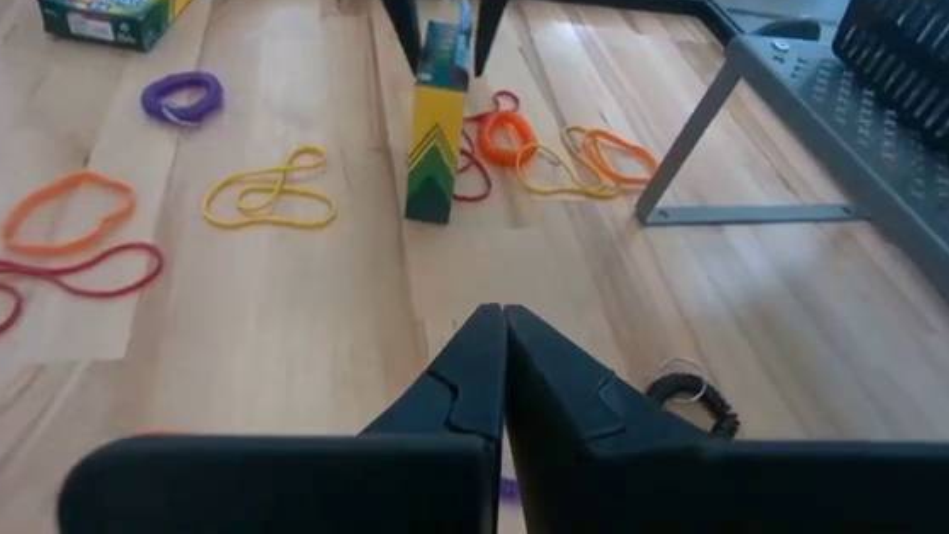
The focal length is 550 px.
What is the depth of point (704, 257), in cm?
37.2
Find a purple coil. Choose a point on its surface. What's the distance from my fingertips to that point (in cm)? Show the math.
Where the fingertips would meet: pixel (511, 325), depth ≈ 10.9 cm
Purple coil: pixel (187, 116), depth ≈ 36.6 cm
Forward = object depth − fingertip depth = 36.6 − 10.9 = 25.7 cm
Right of the fingertips ≈ -19.1 cm
Down from the fingertips ≈ -9.5 cm
Distance = √(forward² + right² + down²) = √(25.7² + (-19.1)² + (-9.5)²) = 33.4 cm
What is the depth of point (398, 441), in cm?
3.5
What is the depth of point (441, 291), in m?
0.313
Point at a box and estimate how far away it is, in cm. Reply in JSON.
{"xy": [113, 4], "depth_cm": 40.3}
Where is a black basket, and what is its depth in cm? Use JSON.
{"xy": [922, 34], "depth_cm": 23.7}
